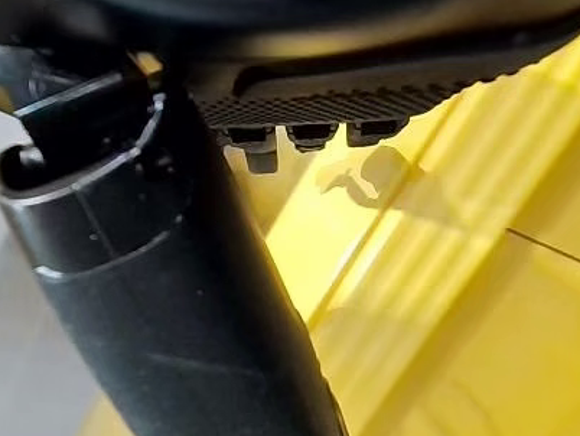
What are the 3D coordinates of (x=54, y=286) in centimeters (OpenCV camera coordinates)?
(-3.0, 0.9, 5.3)

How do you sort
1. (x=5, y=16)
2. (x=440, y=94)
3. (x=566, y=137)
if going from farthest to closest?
(x=566, y=137), (x=440, y=94), (x=5, y=16)

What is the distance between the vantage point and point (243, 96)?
6.4cm

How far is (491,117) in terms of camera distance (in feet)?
0.567

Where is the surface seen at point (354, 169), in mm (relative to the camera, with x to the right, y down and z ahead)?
(30, -23, 212)

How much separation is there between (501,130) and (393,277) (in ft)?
0.232

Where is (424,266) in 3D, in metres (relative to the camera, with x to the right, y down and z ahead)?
(0.055, 0.020, 0.182)

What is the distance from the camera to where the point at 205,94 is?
6.2cm

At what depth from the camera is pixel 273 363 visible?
6.4 cm

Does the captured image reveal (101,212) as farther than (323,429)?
No

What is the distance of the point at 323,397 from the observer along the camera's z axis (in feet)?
0.247

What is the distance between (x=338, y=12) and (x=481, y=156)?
144mm

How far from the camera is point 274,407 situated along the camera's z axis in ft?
0.213

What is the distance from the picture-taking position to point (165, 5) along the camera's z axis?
0.147ft

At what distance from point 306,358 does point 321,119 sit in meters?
0.042

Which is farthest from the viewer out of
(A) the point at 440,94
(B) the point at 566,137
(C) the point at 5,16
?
(B) the point at 566,137

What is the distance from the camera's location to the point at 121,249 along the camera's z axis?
0.051 metres

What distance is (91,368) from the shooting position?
0.059m

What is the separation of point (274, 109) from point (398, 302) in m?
0.135

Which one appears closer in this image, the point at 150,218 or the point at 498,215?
the point at 150,218

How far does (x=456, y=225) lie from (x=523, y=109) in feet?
0.165

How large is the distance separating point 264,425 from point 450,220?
137 mm
